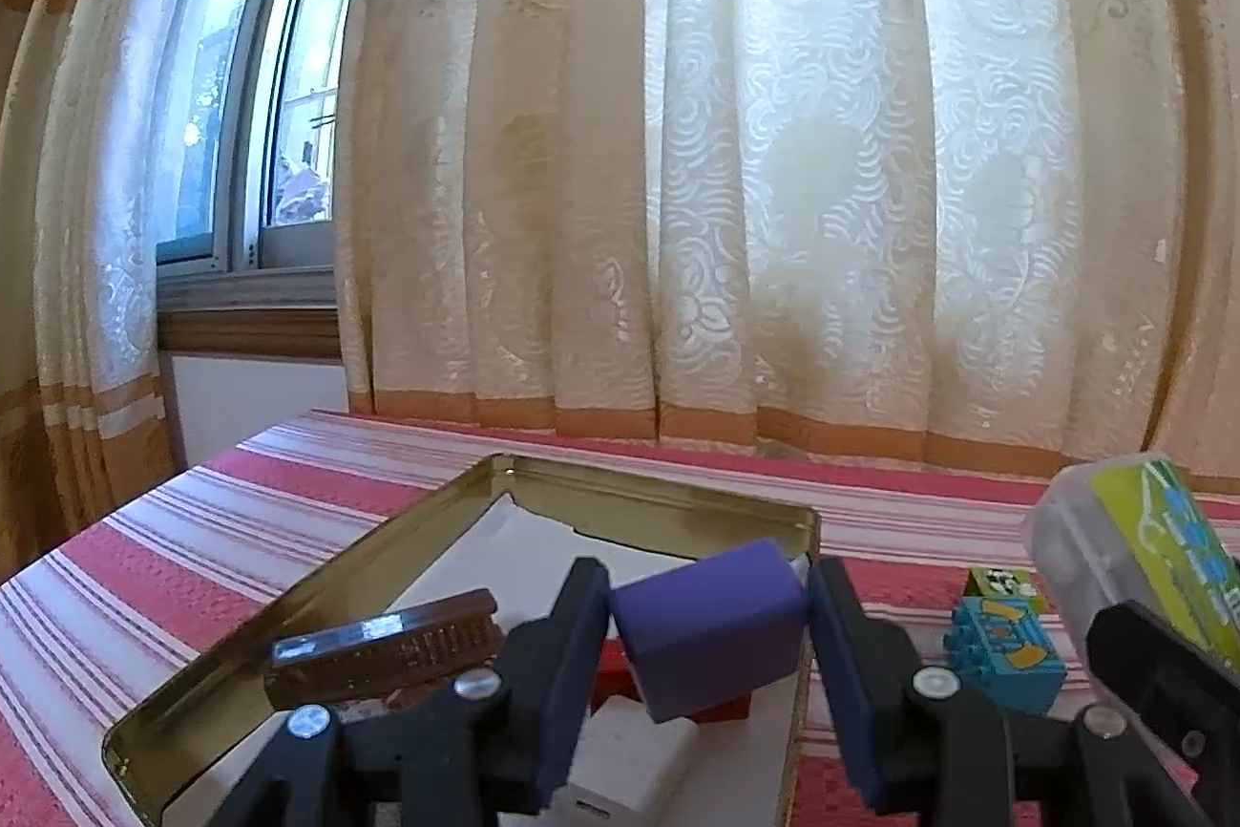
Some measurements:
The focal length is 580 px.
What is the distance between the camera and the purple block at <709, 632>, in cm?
About 10.8 cm.
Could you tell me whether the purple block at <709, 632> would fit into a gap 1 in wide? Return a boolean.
False
